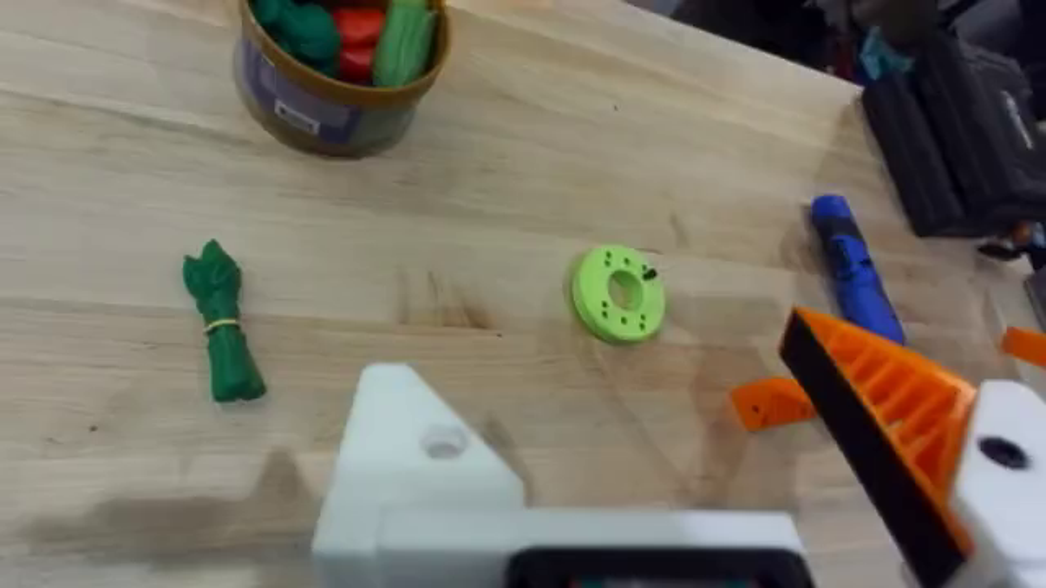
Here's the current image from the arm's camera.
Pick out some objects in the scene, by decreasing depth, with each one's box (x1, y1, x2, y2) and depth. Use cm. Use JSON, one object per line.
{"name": "black plastic case", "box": [861, 34, 1046, 237], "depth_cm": 75.2}
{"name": "green plastic ring", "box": [570, 245, 665, 343], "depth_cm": 53.6}
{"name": "red toy vegetable", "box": [340, 46, 376, 83], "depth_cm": 43.1}
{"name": "light green toy celery", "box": [373, 0, 436, 87], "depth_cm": 42.2}
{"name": "round basket", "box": [235, 0, 451, 157], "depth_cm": 40.2}
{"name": "dark green toy vegetable", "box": [183, 240, 266, 403], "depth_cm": 37.2}

